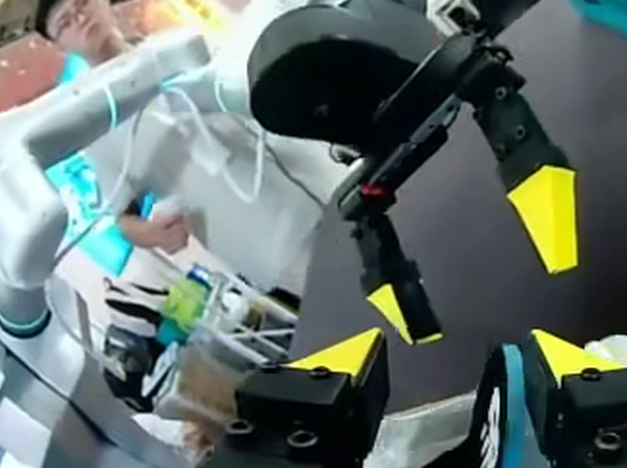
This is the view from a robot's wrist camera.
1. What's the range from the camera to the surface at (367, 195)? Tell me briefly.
9.2 in.
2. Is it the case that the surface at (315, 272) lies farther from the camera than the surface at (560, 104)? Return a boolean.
True
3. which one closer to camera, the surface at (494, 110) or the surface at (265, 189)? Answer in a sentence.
It looks like the surface at (494, 110) is nearer.
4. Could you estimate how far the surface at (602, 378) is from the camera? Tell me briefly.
2.7 in or so.
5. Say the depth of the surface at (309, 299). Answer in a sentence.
It's roughly 27.5 in from the lens.
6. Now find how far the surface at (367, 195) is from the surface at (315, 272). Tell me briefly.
Approximately 20.9 in.
